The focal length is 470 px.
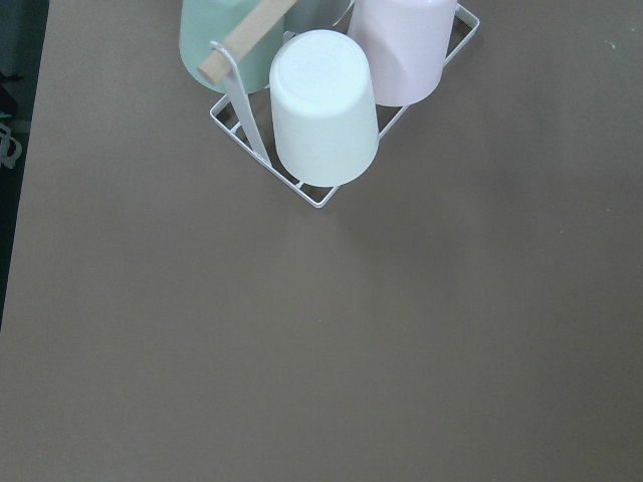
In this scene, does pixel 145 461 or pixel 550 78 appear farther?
pixel 550 78

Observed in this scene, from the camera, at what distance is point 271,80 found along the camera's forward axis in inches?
10.43

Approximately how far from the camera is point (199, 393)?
39.1 cm

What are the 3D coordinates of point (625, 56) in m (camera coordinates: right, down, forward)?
(0.282, -0.174, 0.431)

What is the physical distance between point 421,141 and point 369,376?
212 mm

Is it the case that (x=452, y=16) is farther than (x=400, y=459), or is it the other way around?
(x=400, y=459)

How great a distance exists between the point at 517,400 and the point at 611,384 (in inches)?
3.12

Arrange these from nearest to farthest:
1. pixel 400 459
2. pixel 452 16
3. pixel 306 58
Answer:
1. pixel 306 58
2. pixel 452 16
3. pixel 400 459

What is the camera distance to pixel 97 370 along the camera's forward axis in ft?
1.297

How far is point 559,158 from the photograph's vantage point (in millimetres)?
417

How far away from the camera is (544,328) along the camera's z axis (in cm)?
39.4

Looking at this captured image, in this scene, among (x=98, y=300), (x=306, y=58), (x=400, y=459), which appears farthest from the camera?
(x=98, y=300)

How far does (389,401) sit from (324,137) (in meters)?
0.229

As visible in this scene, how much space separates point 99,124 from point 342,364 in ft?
1.012

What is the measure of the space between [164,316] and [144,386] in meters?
0.059

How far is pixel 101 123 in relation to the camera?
43.0 centimetres

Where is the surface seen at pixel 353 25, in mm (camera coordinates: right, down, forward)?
(21, -144, 309)

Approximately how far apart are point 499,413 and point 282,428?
17.9 cm

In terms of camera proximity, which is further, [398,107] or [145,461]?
[398,107]

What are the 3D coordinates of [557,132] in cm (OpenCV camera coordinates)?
(21.2, -10.1, 42.1)

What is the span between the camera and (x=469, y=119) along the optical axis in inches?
16.70

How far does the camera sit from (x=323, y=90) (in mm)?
261

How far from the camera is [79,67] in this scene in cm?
43.9
